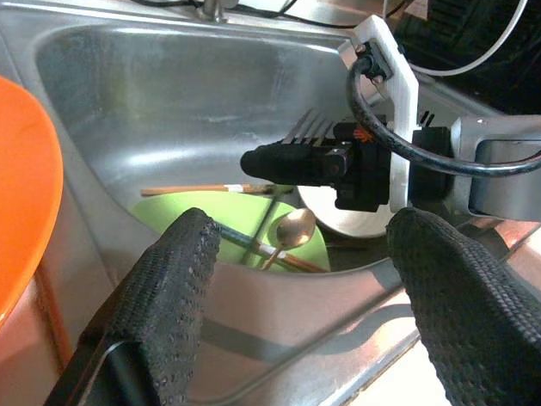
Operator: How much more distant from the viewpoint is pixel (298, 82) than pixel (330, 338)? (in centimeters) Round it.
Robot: approximately 40 centimetres
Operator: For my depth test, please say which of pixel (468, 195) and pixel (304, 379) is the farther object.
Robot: pixel (468, 195)
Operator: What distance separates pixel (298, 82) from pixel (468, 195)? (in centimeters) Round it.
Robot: approximately 38 centimetres
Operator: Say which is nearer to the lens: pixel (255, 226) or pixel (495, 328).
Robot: pixel (495, 328)
